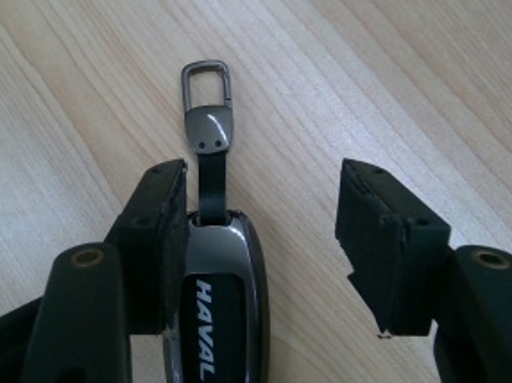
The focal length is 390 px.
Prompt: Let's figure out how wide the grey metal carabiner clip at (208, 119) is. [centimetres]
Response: Looks like 2.0 cm.

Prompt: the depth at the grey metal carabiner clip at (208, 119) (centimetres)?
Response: 16.5 cm from the camera.

